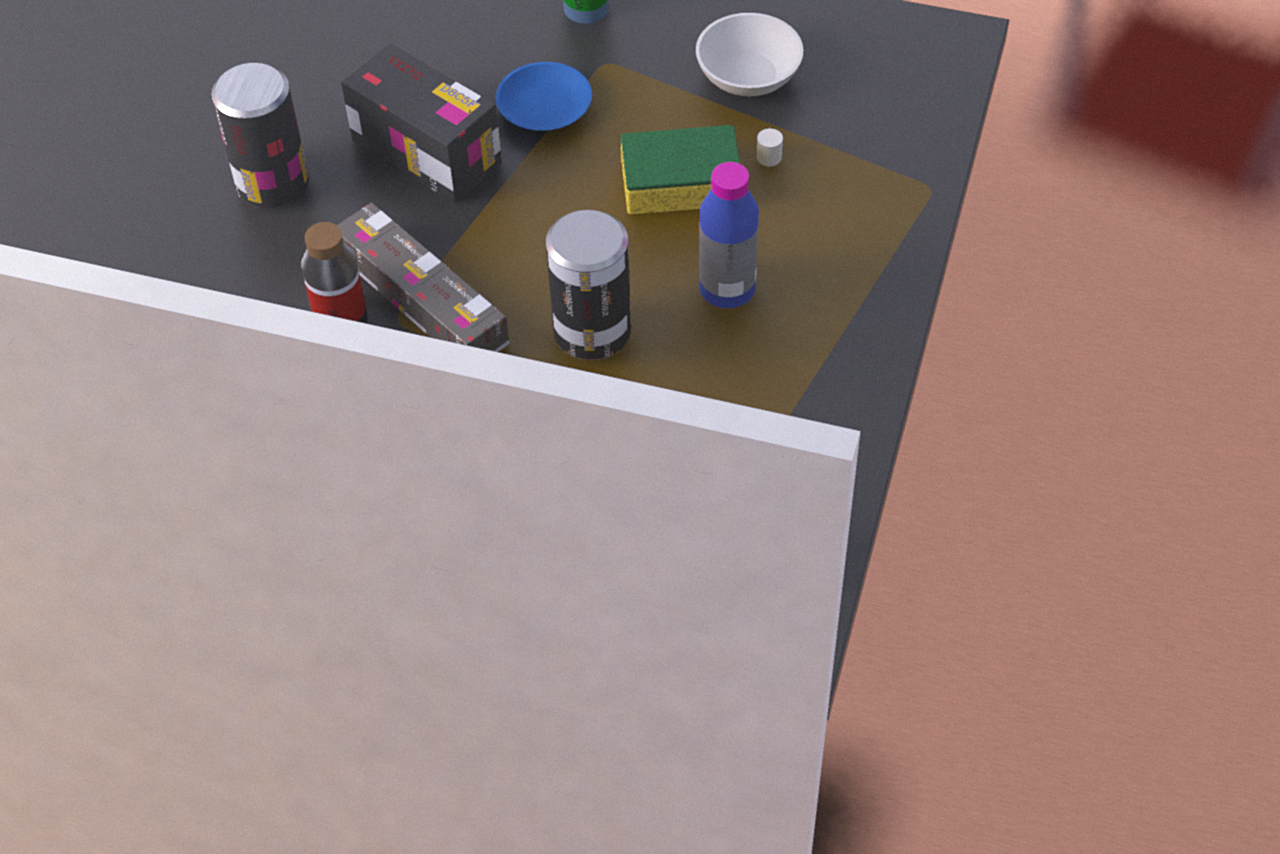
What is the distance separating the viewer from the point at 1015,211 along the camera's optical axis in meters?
2.88

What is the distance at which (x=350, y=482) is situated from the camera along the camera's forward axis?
4.070 feet

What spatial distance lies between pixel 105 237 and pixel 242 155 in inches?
5.96

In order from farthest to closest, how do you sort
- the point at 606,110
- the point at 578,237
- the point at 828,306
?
the point at 606,110 > the point at 828,306 > the point at 578,237

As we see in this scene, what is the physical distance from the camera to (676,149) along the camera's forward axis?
1.80 m

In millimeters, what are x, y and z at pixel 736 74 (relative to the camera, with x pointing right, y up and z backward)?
(90, 329, -1906)

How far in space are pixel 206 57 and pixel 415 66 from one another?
24.5 cm

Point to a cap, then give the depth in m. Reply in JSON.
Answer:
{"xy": [769, 147], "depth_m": 1.821}

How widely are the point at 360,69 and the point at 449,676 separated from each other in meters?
0.65

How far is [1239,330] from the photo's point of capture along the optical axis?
9.026 ft

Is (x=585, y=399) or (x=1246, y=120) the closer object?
(x=585, y=399)

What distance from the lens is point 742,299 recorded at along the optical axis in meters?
1.74

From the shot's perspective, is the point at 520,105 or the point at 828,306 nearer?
the point at 828,306

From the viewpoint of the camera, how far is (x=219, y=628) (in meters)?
1.45

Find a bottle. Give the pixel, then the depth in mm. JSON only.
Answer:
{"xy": [332, 274], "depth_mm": 1669}

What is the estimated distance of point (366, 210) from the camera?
1768 mm

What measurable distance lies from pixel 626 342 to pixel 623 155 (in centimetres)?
18.9

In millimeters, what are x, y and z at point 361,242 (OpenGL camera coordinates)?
(-238, 158, -1746)

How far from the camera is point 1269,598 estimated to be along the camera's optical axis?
2.50 meters
